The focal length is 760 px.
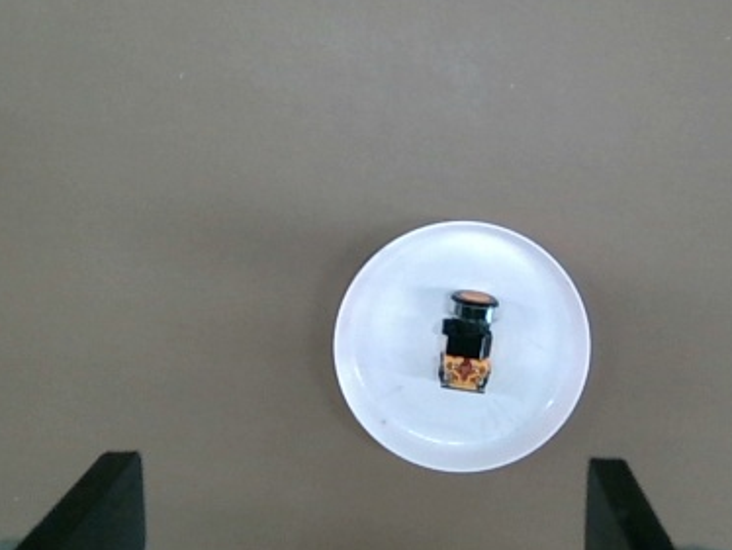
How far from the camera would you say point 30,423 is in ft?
2.004

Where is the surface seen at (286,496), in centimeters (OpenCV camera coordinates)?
(-5.9, 16.7, 60.2)

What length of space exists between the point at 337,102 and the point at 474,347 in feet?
0.661

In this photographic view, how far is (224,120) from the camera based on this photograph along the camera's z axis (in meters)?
0.557

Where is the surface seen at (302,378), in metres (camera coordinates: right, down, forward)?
(-0.047, 0.077, 0.585)

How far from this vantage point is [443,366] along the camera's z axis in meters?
0.542

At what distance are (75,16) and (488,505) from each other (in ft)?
1.568

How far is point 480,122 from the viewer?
1.773 ft

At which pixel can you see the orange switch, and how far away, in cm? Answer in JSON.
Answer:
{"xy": [470, 341], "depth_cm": 53.2}

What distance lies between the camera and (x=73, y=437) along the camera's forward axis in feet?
2.000

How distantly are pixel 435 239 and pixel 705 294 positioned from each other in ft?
0.671

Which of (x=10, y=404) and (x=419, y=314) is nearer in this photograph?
(x=419, y=314)

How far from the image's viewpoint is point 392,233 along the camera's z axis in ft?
1.839

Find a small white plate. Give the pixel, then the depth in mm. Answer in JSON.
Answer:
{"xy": [400, 404], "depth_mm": 576}

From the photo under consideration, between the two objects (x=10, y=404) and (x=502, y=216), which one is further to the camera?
(x=10, y=404)

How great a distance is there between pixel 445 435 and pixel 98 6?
0.407 metres

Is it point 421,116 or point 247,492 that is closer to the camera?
point 421,116

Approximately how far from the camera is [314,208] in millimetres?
562

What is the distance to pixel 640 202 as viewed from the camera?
54.0cm
